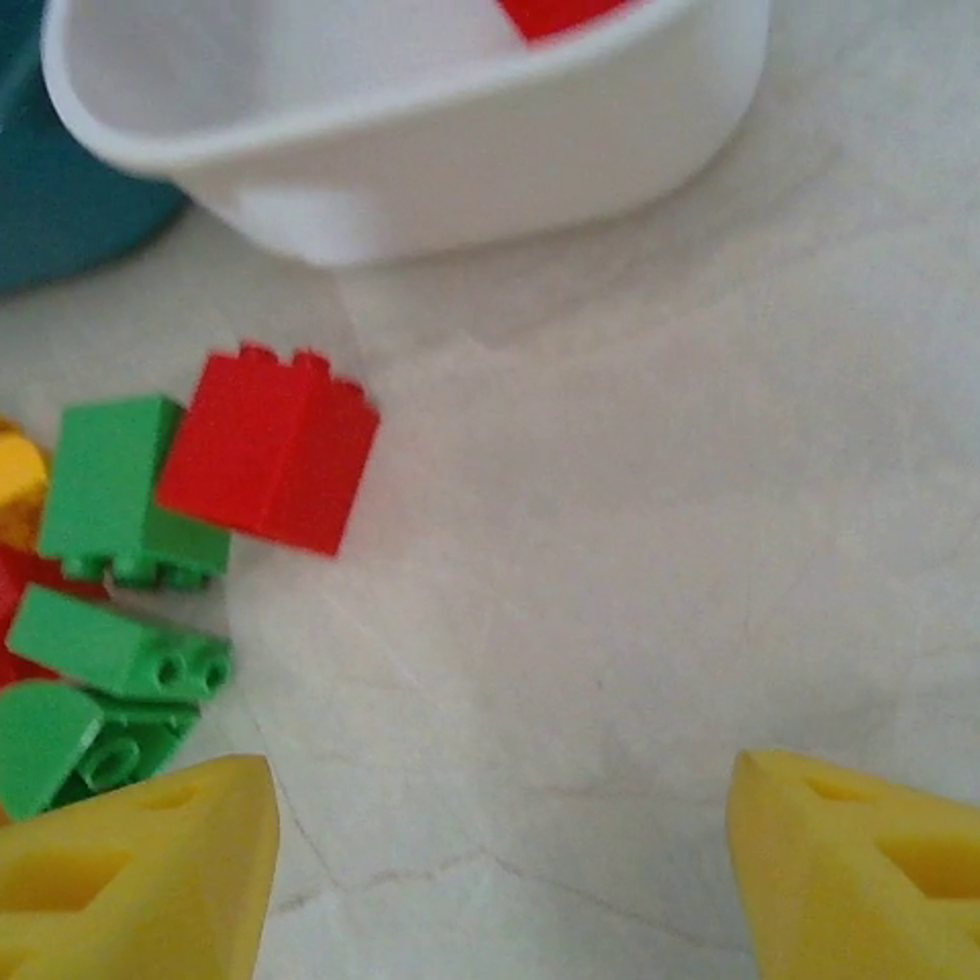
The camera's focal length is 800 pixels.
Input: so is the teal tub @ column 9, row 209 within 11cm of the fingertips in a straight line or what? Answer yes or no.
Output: no
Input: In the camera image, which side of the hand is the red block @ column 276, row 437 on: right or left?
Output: left
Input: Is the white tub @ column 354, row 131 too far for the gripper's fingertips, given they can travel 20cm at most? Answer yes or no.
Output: no
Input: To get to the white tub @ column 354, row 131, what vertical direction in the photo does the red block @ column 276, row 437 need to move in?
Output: up
